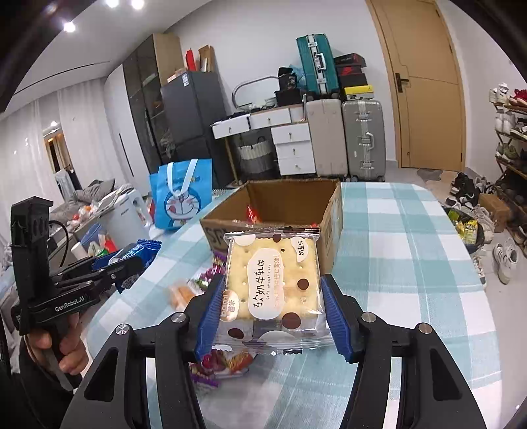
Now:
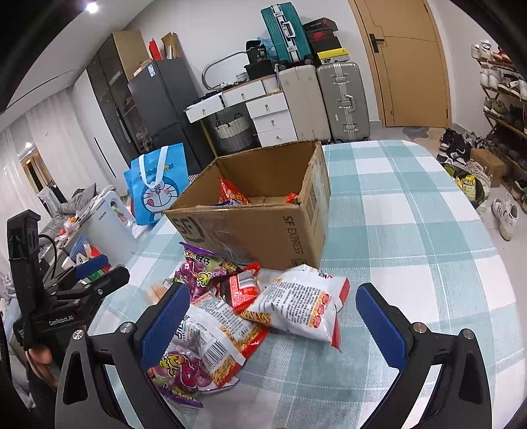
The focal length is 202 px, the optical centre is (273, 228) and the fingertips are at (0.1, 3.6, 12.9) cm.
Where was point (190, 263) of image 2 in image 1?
[217, 268]
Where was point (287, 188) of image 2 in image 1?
[308, 217]
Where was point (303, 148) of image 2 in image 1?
[326, 185]
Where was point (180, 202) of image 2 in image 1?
[213, 214]
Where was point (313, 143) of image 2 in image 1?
[334, 183]
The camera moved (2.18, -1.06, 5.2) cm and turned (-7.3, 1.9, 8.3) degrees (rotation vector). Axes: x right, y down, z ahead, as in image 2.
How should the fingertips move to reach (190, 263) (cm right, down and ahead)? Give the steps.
In image 1: (217, 268)
Lens distortion: too large to triangulate
Depth ≈ 25.3 cm
Right of the camera ≈ -11.1 cm
Down from the camera ≈ 4.7 cm
From the fingertips = (right, down, depth) − fingertips = (-11.1, 4.7, 25.3) − (0.1, 3.6, 12.9) = (-11.2, 1.1, 12.4) cm
Between the fingers? no
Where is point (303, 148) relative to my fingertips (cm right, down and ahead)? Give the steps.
In image 1: (326, 185)
Lens distortion: small
Corrected for the turn = (326, 185) rotated by (7.3, -1.9, -8.3) degrees = (312, 151)
Parallax in x = 312 − 303 = 9 px, too small to triangulate
Depth ≈ 30.2 cm
Right of the camera ≈ 4.9 cm
Down from the camera ≈ -12.8 cm
From the fingertips = (right, down, depth) − fingertips = (4.9, -12.8, 30.2) − (0.1, 3.6, 12.9) = (4.8, -16.4, 17.3) cm
Between the fingers? no
